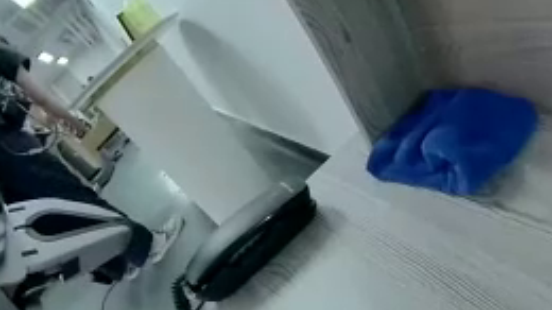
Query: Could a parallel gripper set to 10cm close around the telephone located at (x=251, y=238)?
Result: yes
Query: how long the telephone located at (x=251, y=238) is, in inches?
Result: 7.4
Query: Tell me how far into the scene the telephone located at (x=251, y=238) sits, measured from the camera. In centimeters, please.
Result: 37.4
